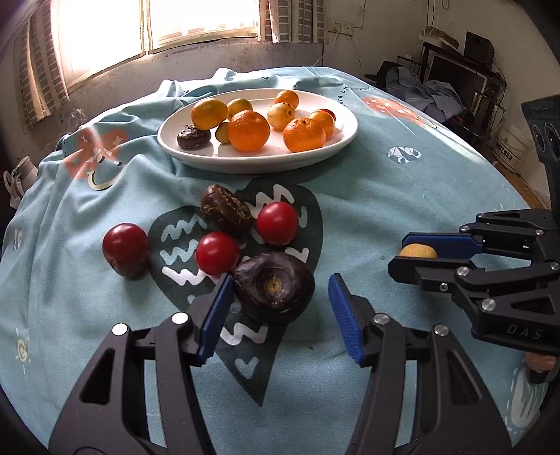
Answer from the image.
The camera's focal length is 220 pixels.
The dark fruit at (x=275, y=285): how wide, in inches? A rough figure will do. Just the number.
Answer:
2
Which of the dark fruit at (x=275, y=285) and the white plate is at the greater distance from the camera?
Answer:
white plate
